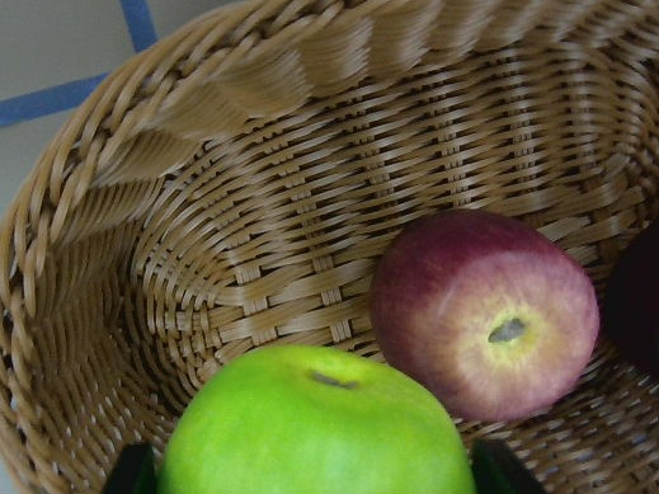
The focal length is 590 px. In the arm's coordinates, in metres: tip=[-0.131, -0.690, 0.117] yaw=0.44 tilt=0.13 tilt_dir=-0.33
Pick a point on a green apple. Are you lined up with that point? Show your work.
Green apple: at (315, 464)
Where the gripper would land: (310, 460)
Error right in the picture ≈ -0.003 m
Error up in the picture ≈ 0.013 m
Picture right, in the arm's axes = (cos(yaw), sin(yaw)) = (cos(0.44), sin(0.44)) = (0.905, 0.426)
Picture up, in the arm's axes = (-sin(yaw), cos(yaw)) = (-0.426, 0.905)
Move = error right * picture right + error up * picture up = -0.003 * (0.905, 0.426) + 0.013 * (-0.426, 0.905) = (-0.008, 0.010) m
New position = tip + move = (-0.131, -0.690) + (-0.008, 0.010) = (-0.139, -0.680) m
Distance to move = sqrt((-0.008)^2 + 0.010^2) = 0.013 m
Lined up (within 0.02 m)? 0.013 < 0.02, so yes
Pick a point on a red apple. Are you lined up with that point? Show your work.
Red apple: at (486, 311)
Where the gripper would land: (310, 460)
Error right in the picture ≈ 0.063 m
Error up in the picture ≈ 0.029 m
Picture right, in the arm's axes = (cos(yaw), sin(yaw)) = (cos(0.44), sin(0.44)) = (0.905, 0.426)
Picture up, in the arm's axes = (-sin(yaw), cos(yaw)) = (-0.426, 0.905)
Move = error right * picture right + error up * picture up = 0.063 * (0.905, 0.426) + 0.029 * (-0.426, 0.905) = (0.045, 0.053) m
New position = tip + move = (-0.131, -0.690) + (0.045, 0.053) = (-0.086, -0.637) m
Distance to move = sqrt(0.045^2 + 0.053^2) = 0.070 m
Lined up (within 0.02 m)? 0.070 >= 0.02, so no
